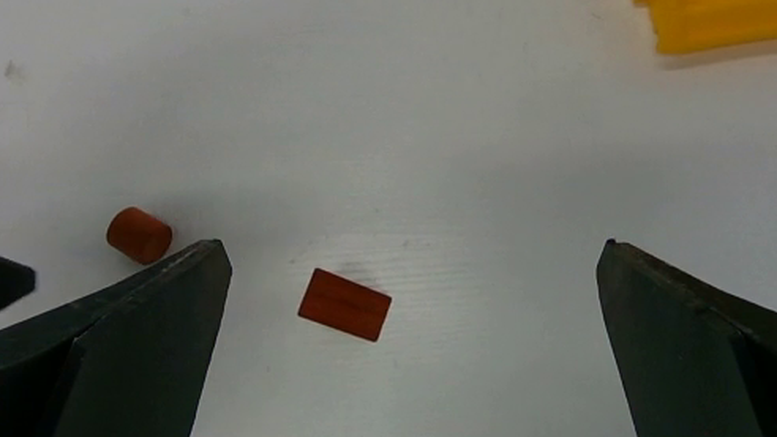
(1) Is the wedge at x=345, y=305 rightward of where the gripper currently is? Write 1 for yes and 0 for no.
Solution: 0
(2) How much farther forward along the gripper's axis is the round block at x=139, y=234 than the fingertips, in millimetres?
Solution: 143 millimetres
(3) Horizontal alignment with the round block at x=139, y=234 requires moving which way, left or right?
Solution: left
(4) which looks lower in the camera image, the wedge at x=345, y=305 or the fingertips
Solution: the wedge at x=345, y=305
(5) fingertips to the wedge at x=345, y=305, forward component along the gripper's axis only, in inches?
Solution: 3.9 inches
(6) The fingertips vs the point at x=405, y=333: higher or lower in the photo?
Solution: higher
